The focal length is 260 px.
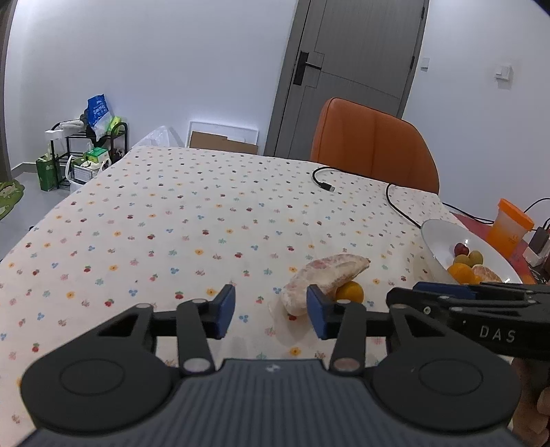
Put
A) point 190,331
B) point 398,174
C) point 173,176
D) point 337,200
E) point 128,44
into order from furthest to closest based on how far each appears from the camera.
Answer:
1. point 128,44
2. point 398,174
3. point 337,200
4. point 173,176
5. point 190,331

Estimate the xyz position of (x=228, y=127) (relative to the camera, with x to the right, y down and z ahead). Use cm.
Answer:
(-28.0, -65.4, 154.0)

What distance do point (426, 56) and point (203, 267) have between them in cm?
186.5

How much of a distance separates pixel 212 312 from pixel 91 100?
1.761 m

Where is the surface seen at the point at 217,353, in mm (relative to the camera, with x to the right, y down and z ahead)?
(-36, 81, 149)

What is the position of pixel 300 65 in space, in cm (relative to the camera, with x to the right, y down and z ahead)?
(17.6, -100.9, 134.8)

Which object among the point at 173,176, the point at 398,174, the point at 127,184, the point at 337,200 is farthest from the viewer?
the point at 398,174

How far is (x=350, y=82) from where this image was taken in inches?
55.38

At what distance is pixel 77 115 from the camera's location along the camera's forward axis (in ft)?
4.491

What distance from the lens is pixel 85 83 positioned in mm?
1250

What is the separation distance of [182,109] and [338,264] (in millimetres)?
1630

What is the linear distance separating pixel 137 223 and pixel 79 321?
0.129 meters

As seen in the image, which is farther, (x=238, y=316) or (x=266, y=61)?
(x=266, y=61)

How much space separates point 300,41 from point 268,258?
1.565m

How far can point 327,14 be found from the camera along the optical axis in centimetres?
114.8

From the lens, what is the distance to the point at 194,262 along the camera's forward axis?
0.216 m

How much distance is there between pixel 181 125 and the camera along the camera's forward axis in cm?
152.7

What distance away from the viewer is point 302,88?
143.1 centimetres

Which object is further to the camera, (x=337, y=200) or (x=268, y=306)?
(x=337, y=200)

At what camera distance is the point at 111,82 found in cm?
129.1

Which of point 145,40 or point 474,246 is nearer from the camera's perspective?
point 474,246

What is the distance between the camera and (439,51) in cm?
102.8

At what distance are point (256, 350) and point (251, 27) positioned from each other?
66.30 inches
